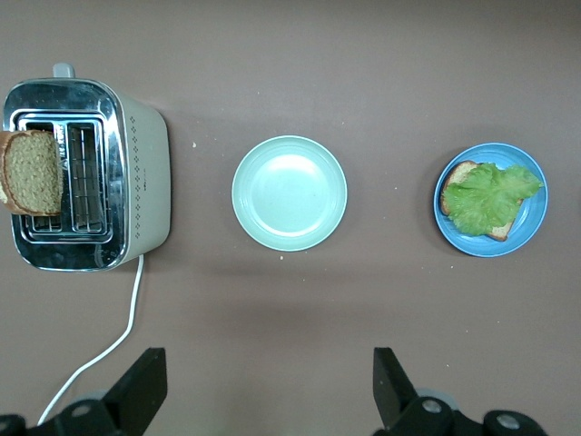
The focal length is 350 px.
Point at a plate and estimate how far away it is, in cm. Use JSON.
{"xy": [532, 226], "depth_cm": 60.9}
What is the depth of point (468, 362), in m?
0.665
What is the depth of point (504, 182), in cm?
58.9
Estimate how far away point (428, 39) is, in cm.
59.7
